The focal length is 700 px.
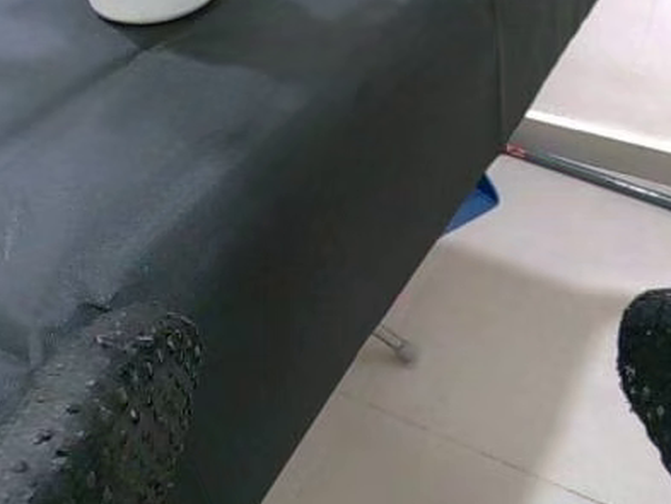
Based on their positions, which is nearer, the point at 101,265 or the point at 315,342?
the point at 101,265

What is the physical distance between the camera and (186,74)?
0.253m

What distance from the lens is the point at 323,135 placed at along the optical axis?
0.238 m

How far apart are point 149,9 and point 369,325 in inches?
5.99

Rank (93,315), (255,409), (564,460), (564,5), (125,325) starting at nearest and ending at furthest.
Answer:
(125,325), (93,315), (255,409), (564,5), (564,460)

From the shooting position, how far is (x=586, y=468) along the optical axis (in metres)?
0.883

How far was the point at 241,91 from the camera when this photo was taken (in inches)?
9.64

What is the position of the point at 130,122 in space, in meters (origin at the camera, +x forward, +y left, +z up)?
(0.236, 0.069, 0.044)

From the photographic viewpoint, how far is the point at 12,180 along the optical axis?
8.64 inches

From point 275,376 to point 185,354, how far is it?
0.472ft

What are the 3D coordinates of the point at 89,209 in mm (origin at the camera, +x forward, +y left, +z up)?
(209, 74, 13)

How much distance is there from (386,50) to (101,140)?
0.360ft

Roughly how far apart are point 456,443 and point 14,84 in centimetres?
78.8

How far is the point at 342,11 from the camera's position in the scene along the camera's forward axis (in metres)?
0.276

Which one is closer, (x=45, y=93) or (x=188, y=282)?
(x=188, y=282)

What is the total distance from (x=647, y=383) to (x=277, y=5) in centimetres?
23.3

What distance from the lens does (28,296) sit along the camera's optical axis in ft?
0.616

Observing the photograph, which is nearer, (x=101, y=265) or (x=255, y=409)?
(x=101, y=265)

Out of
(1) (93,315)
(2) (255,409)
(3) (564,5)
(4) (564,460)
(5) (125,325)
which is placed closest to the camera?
(5) (125,325)

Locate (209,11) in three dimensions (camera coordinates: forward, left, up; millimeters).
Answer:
(283, 51, 98)

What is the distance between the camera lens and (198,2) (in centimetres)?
27.9

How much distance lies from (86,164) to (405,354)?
32.63 inches

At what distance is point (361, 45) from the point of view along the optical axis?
10.29 inches
